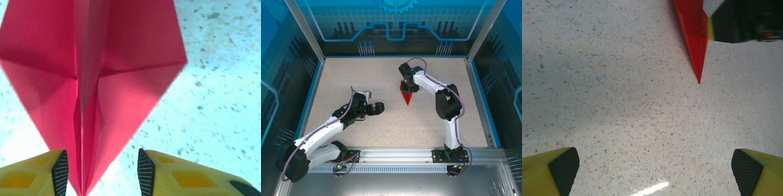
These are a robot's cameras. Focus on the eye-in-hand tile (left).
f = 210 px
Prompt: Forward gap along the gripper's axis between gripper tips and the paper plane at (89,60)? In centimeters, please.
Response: I'd say 4.4 cm.

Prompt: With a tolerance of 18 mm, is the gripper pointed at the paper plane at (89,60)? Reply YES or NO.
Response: NO

